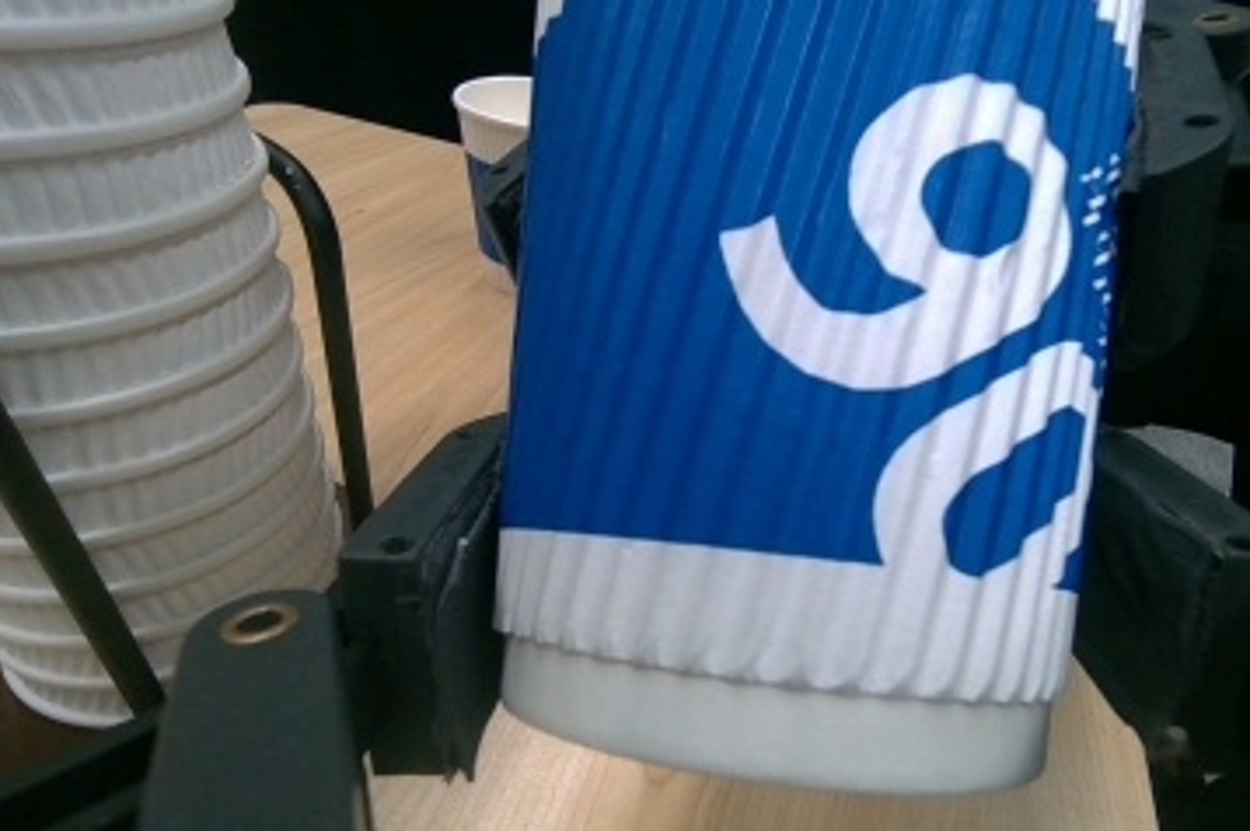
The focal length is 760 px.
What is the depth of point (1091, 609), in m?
0.09
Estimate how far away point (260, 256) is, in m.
0.15
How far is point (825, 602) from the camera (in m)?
0.06
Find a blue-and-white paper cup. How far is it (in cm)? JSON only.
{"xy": [822, 176], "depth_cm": 6.0}
